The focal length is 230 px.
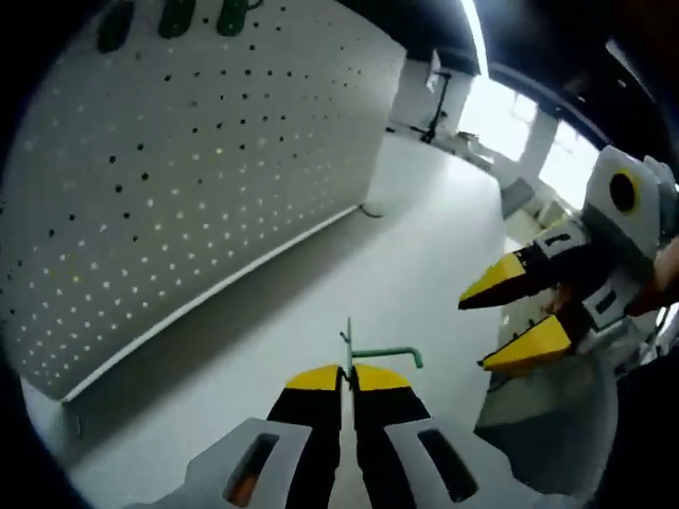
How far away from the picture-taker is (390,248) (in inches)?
16.18

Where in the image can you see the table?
(414,265)

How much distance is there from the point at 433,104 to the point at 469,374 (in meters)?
5.290

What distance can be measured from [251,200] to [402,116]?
5271mm

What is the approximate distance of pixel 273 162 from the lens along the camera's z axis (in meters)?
0.238

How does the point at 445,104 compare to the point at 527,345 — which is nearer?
the point at 527,345

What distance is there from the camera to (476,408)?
0.207 meters

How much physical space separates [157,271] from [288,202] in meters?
0.194

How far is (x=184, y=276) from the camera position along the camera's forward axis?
211mm

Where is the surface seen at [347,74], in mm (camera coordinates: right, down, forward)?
(7, -252, 232)

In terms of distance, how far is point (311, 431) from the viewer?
2.09 inches

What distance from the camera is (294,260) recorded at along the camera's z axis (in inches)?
13.47

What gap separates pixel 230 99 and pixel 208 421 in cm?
30.6

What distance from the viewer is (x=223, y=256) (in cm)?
25.2

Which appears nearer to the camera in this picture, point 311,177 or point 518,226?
point 311,177

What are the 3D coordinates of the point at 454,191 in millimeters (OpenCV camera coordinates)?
(438, -267, 779)

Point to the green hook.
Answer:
(397,351)

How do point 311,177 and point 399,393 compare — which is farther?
point 311,177

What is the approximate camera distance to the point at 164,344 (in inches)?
7.61
